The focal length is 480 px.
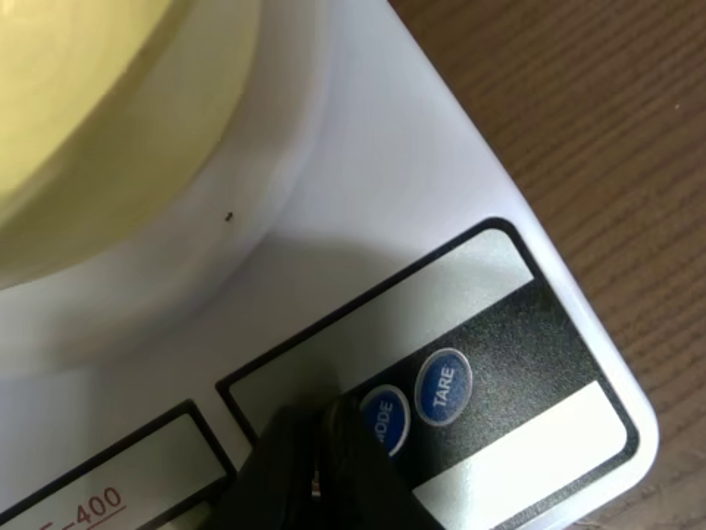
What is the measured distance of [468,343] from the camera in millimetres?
97

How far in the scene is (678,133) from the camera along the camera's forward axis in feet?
0.397

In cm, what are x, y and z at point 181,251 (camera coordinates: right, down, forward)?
(-3.1, -0.3, 8.6)

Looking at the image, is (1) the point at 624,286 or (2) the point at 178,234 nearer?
(2) the point at 178,234

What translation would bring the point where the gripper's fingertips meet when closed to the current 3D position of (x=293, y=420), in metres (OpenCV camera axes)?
(-0.004, -0.004, -0.004)

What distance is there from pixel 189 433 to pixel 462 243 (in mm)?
67

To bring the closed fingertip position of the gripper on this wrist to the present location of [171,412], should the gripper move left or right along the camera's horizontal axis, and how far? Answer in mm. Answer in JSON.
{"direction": "left", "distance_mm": 29}

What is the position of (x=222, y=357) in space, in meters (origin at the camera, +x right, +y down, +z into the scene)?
(-0.026, 0.019, 0.095)

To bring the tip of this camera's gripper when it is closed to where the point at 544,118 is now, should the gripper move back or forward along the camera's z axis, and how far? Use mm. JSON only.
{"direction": "forward", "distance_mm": 27}

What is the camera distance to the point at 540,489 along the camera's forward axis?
0.321ft

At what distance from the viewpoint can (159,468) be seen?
0.094 m

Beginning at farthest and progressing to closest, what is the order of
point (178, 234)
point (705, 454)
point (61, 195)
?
point (705, 454) → point (178, 234) → point (61, 195)

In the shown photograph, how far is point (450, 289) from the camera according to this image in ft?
0.319

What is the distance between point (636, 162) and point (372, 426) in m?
0.090

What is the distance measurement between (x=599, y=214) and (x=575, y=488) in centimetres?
6.2

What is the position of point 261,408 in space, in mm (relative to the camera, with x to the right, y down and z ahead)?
(-19, 29, 95)

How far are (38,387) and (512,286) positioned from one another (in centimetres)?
9.9

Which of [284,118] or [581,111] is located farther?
[581,111]

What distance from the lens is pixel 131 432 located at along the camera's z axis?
9.4cm

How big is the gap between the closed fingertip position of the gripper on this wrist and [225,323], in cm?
2.8

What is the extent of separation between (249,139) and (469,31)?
7.2 centimetres

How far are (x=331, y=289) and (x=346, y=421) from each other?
0.026m

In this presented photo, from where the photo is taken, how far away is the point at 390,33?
3.99 inches

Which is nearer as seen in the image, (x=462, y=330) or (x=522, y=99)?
(x=462, y=330)

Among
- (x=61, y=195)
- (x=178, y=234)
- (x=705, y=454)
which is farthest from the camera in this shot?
(x=705, y=454)

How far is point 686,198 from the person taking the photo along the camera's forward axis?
11.9 centimetres

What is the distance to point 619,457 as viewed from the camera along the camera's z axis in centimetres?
9.9
